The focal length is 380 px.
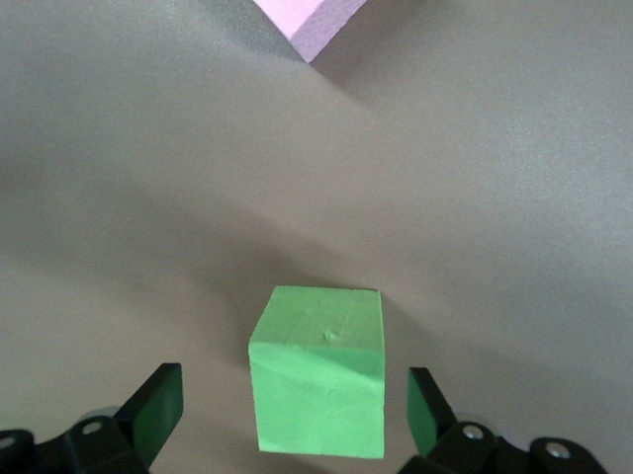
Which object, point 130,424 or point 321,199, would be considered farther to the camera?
point 321,199

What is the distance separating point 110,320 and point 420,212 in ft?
0.655

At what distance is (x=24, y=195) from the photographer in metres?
0.220

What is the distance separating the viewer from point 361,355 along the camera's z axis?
16.2 cm

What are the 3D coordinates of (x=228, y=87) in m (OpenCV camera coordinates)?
(-0.046, -0.077, 0.192)

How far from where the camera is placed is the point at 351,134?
7.59 inches

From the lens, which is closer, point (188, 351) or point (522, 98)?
point (522, 98)

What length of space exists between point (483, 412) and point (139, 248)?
22.8 cm

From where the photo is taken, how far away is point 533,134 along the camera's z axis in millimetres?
185

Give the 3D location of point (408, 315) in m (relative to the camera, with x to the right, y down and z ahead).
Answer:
(0.051, 0.043, 0.219)

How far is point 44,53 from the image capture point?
0.196m

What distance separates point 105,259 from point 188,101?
0.351 ft

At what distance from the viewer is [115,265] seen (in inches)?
8.96

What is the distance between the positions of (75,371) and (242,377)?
115mm

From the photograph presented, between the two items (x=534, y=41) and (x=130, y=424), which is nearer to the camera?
(x=130, y=424)

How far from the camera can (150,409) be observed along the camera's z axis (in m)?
0.123

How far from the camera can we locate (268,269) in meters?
0.219
